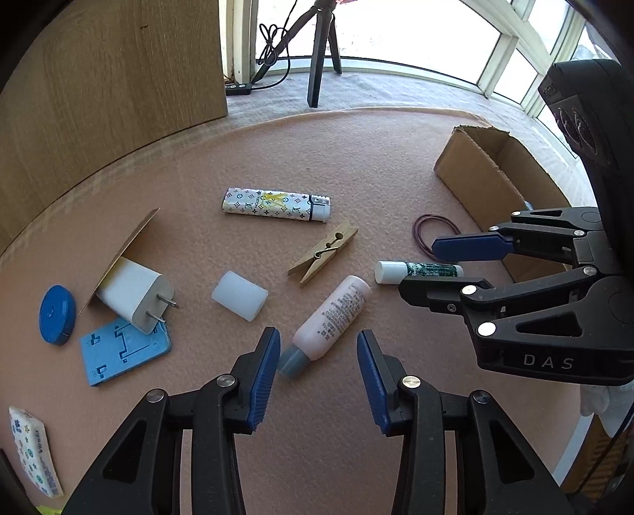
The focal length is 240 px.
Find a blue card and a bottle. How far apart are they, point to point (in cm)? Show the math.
Blue card: pixel (117, 347), depth ≈ 11.1 cm
Bottle: pixel (324, 326), depth ≈ 12.7 cm
Difference across the image ≈ 13.4 cm
Depth difference = 12.7 − 11.1 = 1.6 cm
Distance = √(difference across the image² + depth difference²) = √(13.4² + 1.6²) = 13.5 cm
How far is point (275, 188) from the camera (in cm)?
19.0
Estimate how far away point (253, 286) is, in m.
0.14
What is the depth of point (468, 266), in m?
0.18
